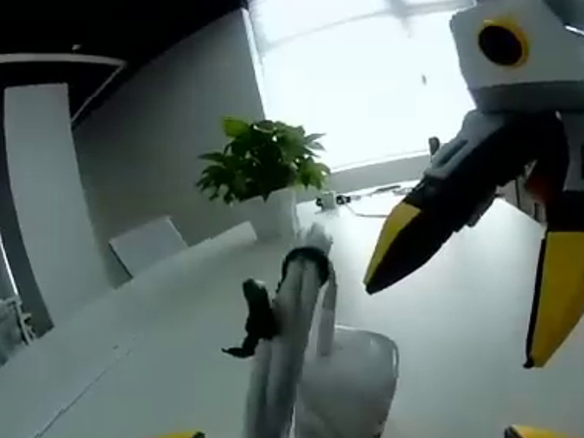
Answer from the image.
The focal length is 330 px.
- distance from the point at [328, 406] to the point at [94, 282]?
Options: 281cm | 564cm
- 281cm
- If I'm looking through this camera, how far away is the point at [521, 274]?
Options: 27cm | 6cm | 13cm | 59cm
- 27cm
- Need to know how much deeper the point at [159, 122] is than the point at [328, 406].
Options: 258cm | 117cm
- 258cm
